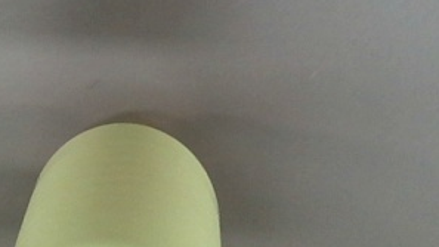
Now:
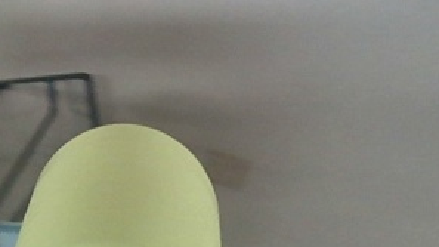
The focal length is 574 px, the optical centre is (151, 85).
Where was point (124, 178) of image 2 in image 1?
moved
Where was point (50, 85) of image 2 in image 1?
out of view
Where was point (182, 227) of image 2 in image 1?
moved
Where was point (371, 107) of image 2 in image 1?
out of view
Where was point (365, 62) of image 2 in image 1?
out of view
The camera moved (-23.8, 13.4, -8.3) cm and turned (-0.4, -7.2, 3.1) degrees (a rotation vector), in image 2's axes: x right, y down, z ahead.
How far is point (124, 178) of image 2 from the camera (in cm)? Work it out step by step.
Same point in image 1: it moved, so can't triangulate
Estimated depth ≈ 16.8 cm
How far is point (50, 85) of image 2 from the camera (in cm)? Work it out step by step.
Same point in image 1: out of view, so can't triangulate
Estimated depth ≈ 39.1 cm
